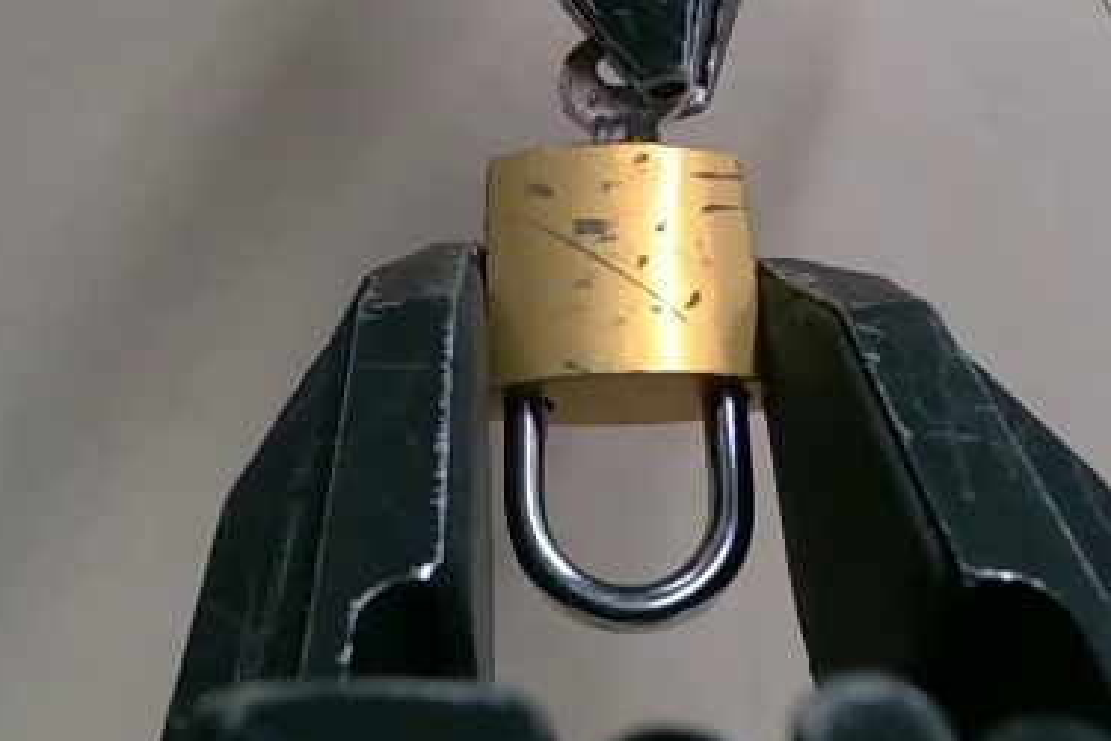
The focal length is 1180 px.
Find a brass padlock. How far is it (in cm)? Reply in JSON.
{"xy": [623, 274], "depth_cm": 9.6}
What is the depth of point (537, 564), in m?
0.09
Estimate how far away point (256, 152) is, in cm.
21.6
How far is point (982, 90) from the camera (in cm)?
30.2
